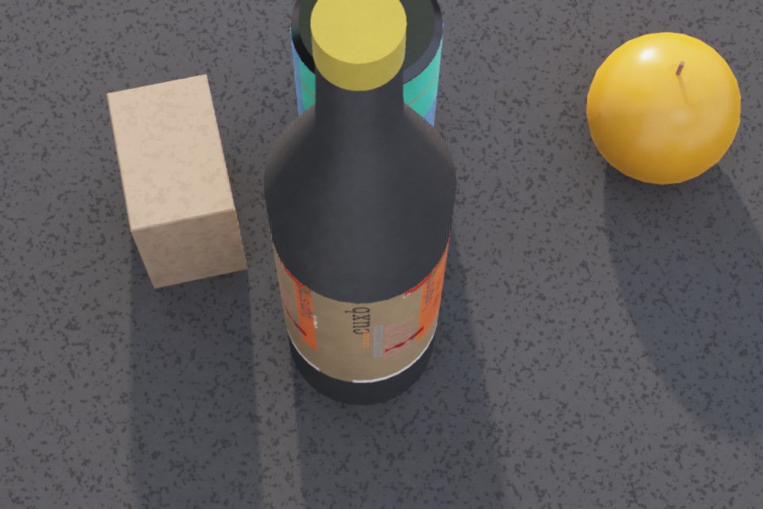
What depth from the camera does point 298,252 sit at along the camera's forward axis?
1.679 ft

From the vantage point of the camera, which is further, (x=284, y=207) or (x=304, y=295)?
(x=304, y=295)

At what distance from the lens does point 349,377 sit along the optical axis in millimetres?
635

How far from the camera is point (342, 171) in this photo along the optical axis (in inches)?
18.63

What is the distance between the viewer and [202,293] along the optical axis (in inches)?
27.60

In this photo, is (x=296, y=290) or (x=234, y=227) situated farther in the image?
(x=234, y=227)

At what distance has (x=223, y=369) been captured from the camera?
2.248 ft

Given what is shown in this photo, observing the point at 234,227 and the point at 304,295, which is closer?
the point at 304,295

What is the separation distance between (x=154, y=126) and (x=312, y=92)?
0.261ft

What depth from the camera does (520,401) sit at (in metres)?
0.68

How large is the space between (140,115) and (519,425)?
9.69 inches

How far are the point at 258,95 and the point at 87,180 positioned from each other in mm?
107

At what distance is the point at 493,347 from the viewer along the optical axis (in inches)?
27.21

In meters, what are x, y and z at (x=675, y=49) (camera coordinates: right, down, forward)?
(0.151, -0.105, 0.678)

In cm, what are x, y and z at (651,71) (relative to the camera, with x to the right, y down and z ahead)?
(13.7, -9.3, 67.2)

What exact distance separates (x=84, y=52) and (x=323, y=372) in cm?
25.0

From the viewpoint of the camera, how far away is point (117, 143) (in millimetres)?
648
